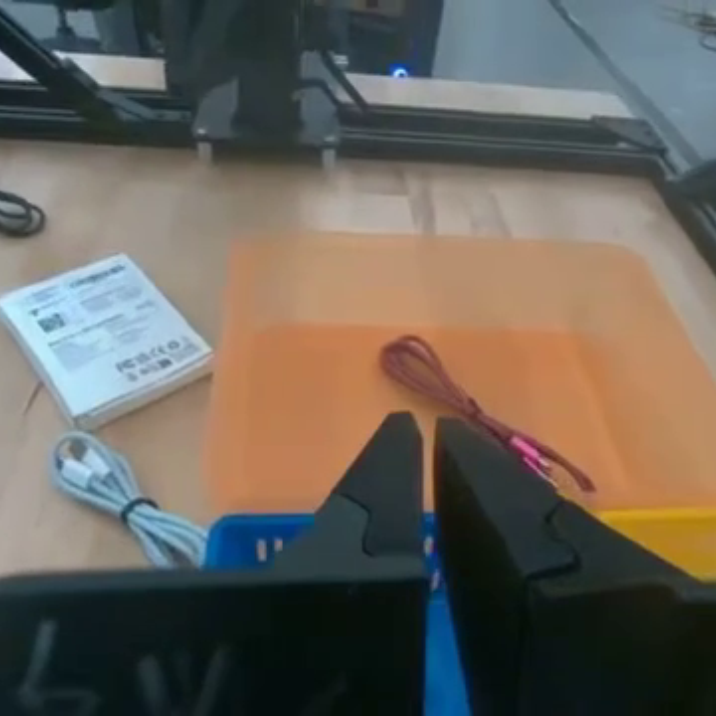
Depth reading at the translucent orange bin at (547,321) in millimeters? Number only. 444
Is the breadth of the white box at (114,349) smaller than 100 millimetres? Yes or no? Yes.
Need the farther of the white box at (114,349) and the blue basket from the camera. white box
